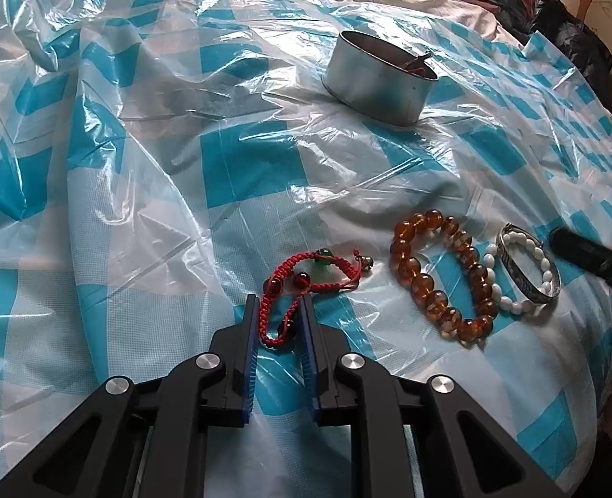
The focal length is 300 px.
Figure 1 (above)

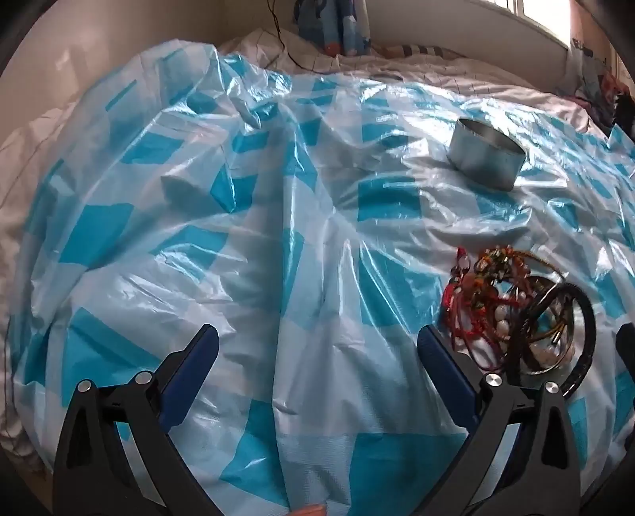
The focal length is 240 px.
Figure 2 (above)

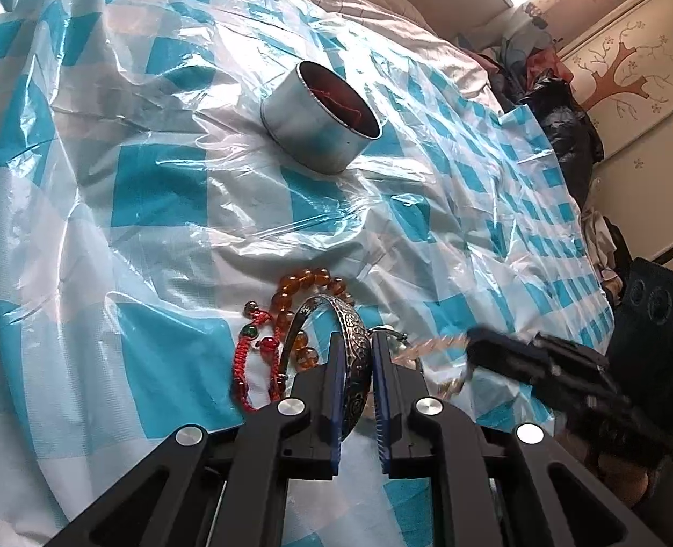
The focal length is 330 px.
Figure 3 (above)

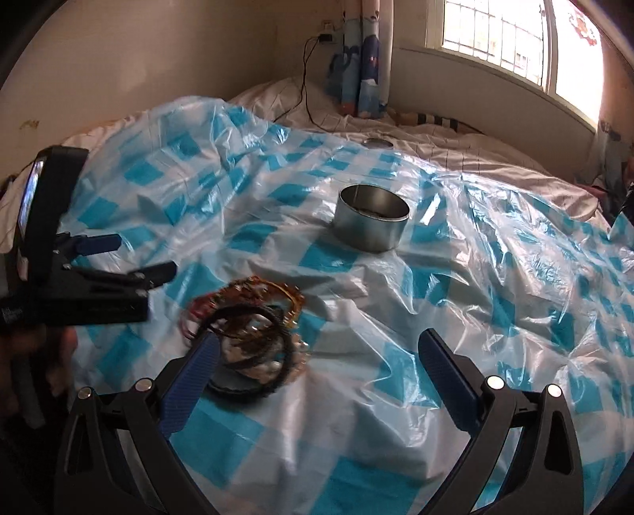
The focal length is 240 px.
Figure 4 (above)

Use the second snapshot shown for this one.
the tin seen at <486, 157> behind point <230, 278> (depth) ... 4 centimeters
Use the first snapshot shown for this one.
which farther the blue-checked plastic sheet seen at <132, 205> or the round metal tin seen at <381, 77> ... The round metal tin
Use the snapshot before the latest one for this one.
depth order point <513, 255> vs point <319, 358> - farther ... Point <513, 255>
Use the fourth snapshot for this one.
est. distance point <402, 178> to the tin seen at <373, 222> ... 29 centimeters
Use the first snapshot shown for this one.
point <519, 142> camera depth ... 23 centimeters
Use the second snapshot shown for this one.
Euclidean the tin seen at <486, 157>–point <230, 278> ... 27 centimeters
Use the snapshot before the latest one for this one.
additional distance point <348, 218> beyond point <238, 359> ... 10 centimeters
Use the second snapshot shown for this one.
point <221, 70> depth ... 28 centimeters
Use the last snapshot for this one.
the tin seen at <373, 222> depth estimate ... 27 centimeters
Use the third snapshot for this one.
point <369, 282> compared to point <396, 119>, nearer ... Point <369, 282>
